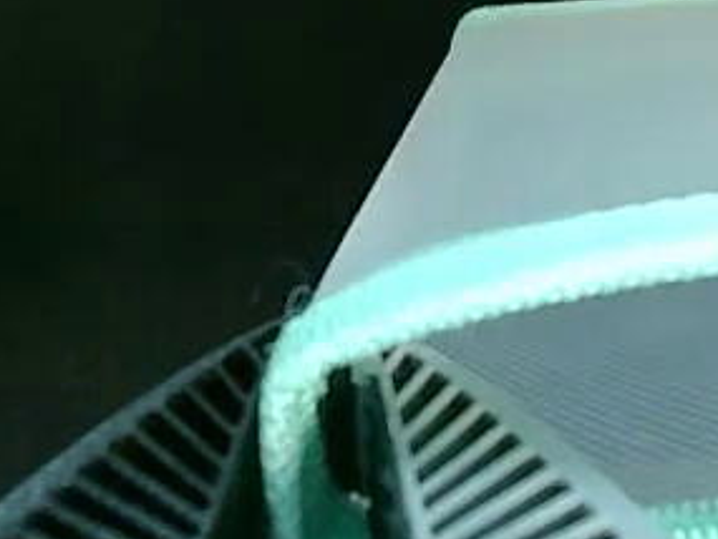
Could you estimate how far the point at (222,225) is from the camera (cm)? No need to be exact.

About 24 cm from the camera.

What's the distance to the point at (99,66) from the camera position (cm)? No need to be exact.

The depth is 25 cm.

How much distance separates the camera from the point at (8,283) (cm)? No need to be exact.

About 25 cm.

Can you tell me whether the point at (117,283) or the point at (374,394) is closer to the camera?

That would be the point at (374,394).

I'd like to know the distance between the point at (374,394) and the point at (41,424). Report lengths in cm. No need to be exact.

My estimate is 14 cm.

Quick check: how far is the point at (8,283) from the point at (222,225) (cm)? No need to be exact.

About 5 cm apart.

